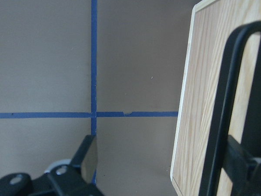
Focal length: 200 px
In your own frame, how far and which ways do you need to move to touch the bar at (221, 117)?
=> right: 4 cm, up: 3 cm, back: 2 cm
